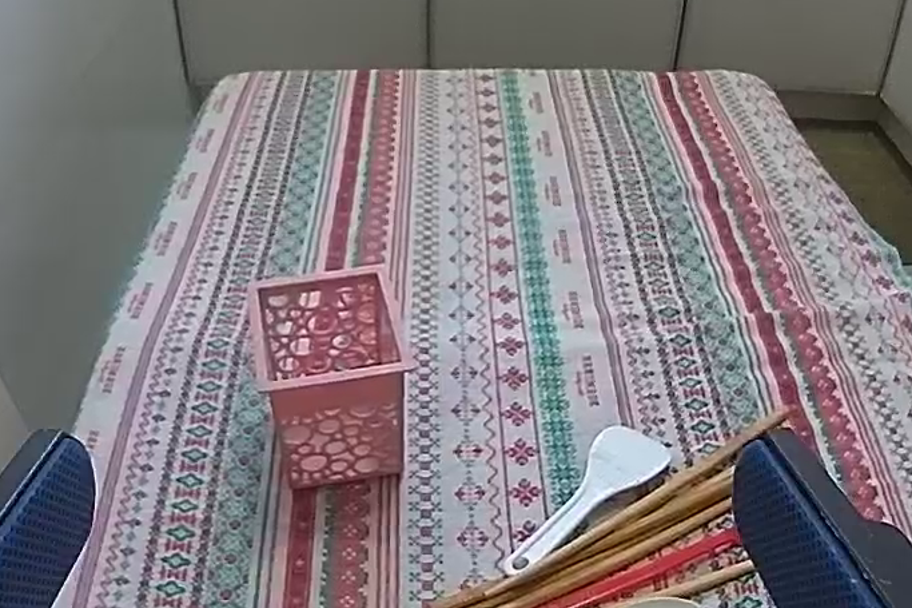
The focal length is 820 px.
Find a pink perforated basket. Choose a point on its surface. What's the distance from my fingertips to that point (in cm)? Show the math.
Where the fingertips would meet: pixel (417, 423), depth ≈ 13.1 cm
Pink perforated basket: pixel (327, 334), depth ≈ 47.2 cm
Forward = object depth - fingertip depth = 47.2 - 13.1 = 34.1 cm
Right of the fingertips ≈ -5.3 cm
Down from the fingertips ≈ 3.8 cm
Total distance = sqrt(forward^2 + right^2 + down^2) = sqrt(34.1^2 + (-5.3)^2 + 3.8^2) = 34.7 cm
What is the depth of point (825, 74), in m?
1.29
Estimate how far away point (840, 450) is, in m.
0.46
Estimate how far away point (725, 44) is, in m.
1.27
